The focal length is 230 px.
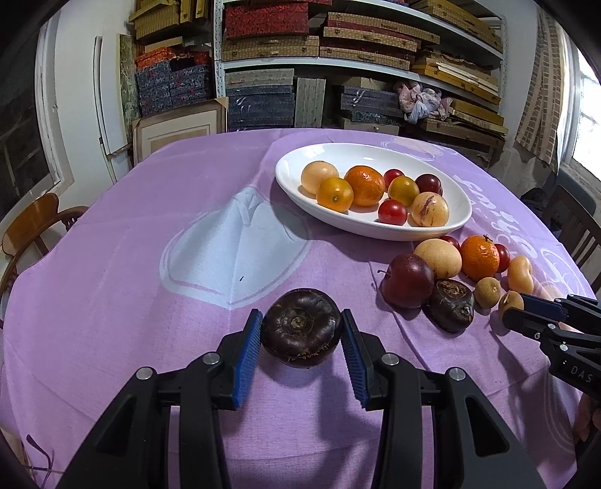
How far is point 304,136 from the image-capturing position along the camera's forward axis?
512mm

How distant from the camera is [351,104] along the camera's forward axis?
110.5 cm

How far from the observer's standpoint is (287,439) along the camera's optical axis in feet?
0.322

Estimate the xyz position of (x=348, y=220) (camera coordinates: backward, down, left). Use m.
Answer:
(-0.189, -0.030, -0.039)

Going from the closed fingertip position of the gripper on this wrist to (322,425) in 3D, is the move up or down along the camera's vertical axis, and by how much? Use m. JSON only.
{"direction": "down", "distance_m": 0.061}

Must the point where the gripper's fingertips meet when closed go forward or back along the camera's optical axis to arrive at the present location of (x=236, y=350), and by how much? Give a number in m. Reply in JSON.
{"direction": "back", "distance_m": 0.046}

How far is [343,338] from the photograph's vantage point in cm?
10.9

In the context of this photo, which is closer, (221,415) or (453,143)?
(221,415)

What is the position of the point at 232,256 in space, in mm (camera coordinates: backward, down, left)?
(-199, 0, 62)

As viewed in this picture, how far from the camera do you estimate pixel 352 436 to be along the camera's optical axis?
9.9 centimetres

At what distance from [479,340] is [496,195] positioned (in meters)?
0.420

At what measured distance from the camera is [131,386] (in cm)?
5.4

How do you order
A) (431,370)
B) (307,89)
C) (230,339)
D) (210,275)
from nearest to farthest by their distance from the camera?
(230,339) → (431,370) → (210,275) → (307,89)

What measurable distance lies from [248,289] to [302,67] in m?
1.428

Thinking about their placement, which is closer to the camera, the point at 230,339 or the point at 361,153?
the point at 230,339

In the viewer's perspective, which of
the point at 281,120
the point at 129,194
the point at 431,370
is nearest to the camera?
the point at 431,370

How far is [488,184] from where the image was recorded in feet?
1.346

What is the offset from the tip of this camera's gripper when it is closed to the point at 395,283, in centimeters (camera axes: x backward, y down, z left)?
(-2.1, -1.6, -6.5)

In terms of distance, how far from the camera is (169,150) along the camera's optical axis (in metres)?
0.502

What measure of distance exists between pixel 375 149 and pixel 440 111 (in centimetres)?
117.1

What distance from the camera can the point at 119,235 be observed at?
0.232 meters

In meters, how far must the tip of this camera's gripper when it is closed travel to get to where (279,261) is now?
0.079

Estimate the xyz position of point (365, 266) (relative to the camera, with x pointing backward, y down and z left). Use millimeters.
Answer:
(-197, 9, -55)

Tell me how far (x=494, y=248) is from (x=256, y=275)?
22.6 cm

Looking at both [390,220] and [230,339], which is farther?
[390,220]

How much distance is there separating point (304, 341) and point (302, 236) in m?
0.137

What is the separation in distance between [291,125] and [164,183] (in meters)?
1.110
